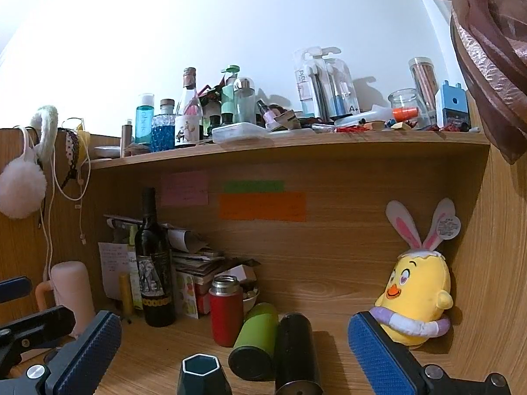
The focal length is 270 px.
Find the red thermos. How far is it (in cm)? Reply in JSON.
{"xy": [227, 315], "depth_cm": 46.3}
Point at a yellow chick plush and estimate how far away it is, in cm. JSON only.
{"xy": [414, 299], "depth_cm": 36.5}
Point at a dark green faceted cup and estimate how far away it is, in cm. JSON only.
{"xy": [205, 393], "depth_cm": 26.3}
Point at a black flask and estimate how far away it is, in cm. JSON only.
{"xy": [296, 361], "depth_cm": 32.9}
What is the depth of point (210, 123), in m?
0.501
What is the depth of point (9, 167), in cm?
36.3
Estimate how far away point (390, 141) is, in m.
0.295
